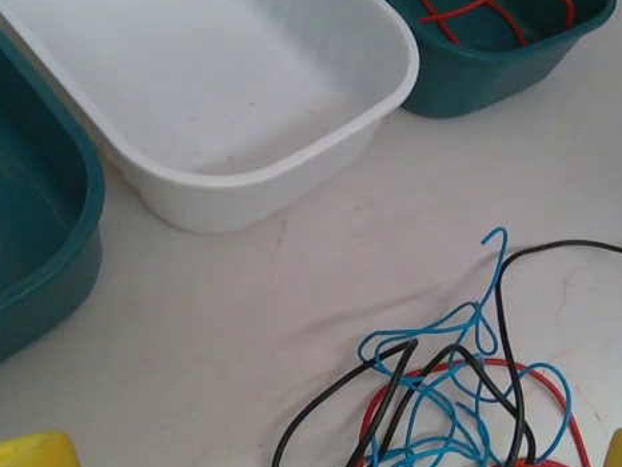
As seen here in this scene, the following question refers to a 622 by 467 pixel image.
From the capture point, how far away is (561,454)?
9.57 inches

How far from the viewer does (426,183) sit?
1.019 feet

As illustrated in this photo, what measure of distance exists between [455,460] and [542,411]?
0.06 metres

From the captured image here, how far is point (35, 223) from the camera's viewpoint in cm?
25.4

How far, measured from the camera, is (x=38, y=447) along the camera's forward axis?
0.276 ft

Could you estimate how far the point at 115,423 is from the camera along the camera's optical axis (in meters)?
0.22

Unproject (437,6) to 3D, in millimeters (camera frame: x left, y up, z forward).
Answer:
(-93, 167, 390)

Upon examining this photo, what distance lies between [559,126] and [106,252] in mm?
298

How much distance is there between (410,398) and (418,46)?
0.603 feet

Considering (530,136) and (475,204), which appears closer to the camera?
(475,204)

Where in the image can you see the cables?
[450,436]

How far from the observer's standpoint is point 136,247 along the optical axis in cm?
26.1

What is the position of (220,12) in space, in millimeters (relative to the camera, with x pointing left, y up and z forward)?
(58, 142, 348)

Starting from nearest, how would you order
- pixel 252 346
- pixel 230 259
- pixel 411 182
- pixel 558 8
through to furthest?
pixel 252 346
pixel 230 259
pixel 411 182
pixel 558 8

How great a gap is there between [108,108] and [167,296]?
117mm

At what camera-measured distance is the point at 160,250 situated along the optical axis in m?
0.26

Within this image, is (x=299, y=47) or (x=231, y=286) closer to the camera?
(x=231, y=286)

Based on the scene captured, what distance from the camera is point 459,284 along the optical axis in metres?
0.28
